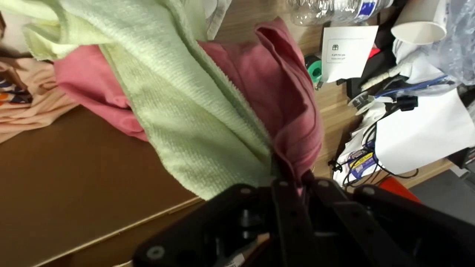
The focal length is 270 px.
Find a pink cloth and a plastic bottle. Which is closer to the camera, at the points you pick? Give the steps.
Pink cloth: at (262, 66), depth: about 17.0 cm
Plastic bottle: at (312, 12), depth: about 43.7 cm
Depths: 17.0 < 43.7
Answer: pink cloth
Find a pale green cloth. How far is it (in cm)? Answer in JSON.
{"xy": [210, 139], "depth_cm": 15.9}
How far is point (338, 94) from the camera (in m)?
0.640
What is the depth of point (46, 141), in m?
0.348
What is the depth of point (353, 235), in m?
0.087
